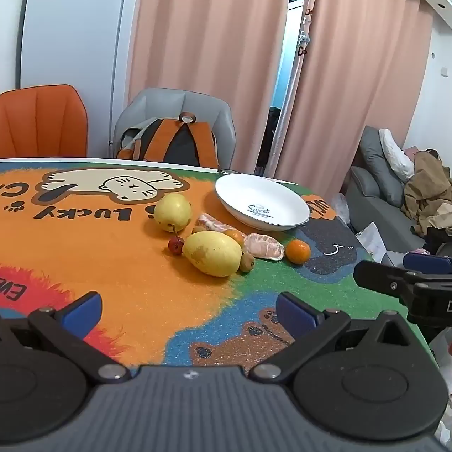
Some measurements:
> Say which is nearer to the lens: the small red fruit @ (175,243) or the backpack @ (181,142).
Pretty sure it's the small red fruit.
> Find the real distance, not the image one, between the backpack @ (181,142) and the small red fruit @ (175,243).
Roughly 24.0in in a straight line.
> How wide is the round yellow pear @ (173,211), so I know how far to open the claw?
Probably around 2.5in.
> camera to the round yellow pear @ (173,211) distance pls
About 16.1in from the camera.
